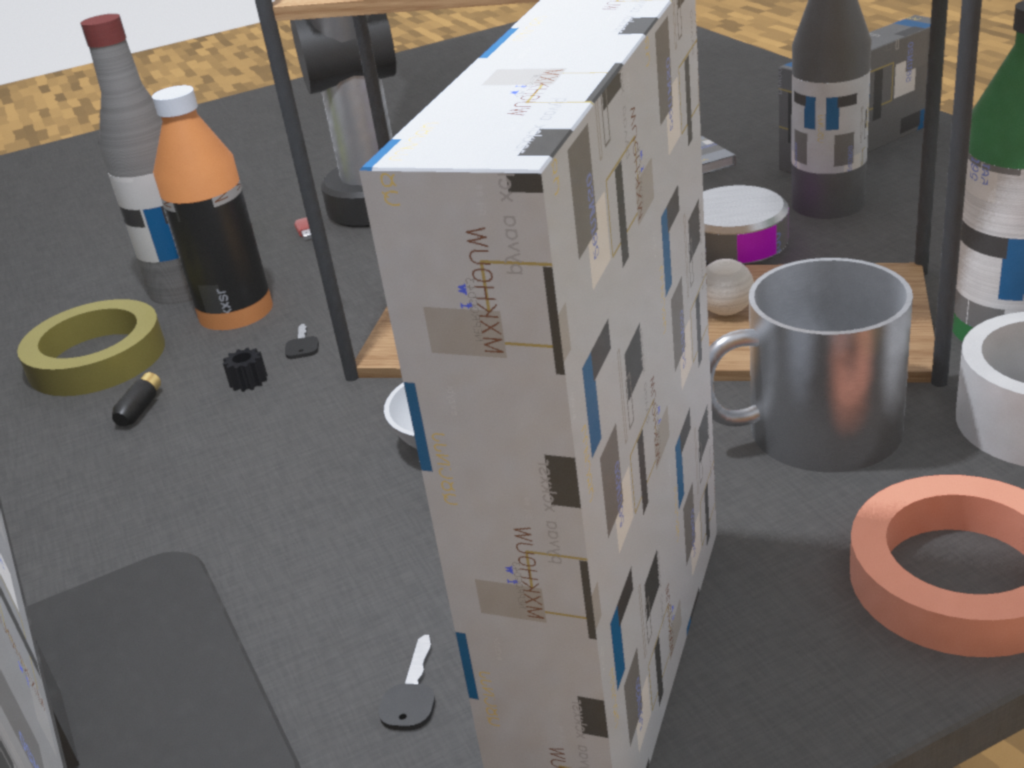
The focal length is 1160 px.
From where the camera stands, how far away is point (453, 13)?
4793 millimetres

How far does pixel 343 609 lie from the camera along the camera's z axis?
63.1 centimetres

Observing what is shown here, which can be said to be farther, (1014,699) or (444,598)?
(444,598)

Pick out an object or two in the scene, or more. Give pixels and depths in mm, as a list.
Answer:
- key (302, 345): 880 mm

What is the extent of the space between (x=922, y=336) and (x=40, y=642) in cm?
57.5

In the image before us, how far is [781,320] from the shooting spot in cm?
71.7

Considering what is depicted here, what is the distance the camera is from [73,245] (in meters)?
1.11

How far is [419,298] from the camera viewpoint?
0.36m

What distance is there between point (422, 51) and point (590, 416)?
1.23m

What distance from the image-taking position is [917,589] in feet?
1.83

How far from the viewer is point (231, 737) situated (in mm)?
551

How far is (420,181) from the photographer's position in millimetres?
334

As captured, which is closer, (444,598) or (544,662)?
(544,662)

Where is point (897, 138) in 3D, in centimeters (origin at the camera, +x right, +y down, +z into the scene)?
(35.8, -22.8, 107.6)

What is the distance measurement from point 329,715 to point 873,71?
75.1 cm

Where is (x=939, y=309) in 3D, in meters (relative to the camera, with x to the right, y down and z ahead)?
(0.262, -0.046, 0.709)

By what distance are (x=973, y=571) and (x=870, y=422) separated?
10.4 cm

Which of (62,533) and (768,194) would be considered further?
(768,194)
